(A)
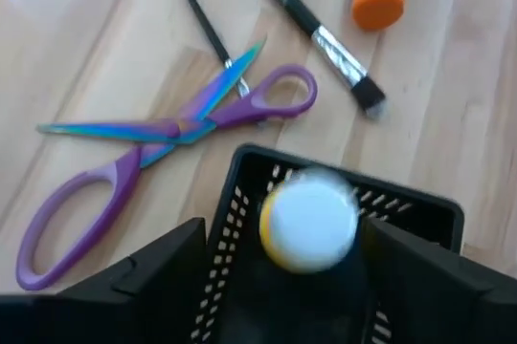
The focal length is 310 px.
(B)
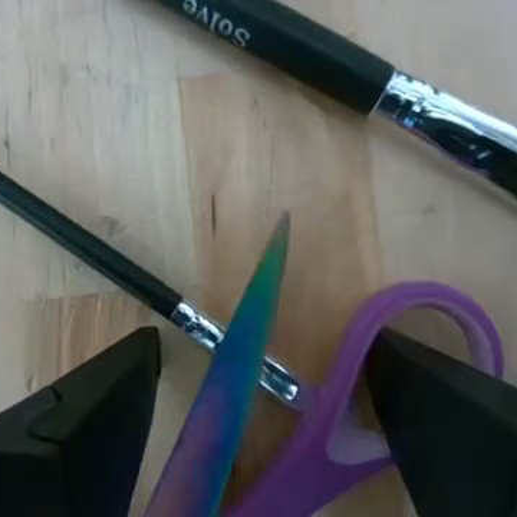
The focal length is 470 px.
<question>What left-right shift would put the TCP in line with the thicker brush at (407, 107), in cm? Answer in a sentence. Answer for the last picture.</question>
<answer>The arm's lateral step to align the jaws with the thicker brush at (407, 107) is 2.8 centimetres right.</answer>
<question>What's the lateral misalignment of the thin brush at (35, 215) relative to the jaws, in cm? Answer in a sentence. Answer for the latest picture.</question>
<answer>The lateral shift required before the jaws line up with the thin brush at (35, 215) is 5.0 centimetres left.</answer>
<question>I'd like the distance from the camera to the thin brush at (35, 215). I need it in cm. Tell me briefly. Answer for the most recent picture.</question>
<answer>The thin brush at (35, 215) sits 9.9 centimetres from the camera.</answer>
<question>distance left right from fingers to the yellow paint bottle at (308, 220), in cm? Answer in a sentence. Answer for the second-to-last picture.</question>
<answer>The lateral move that lines the hand up with the yellow paint bottle at (308, 220) is 0.6 centimetres right.</answer>
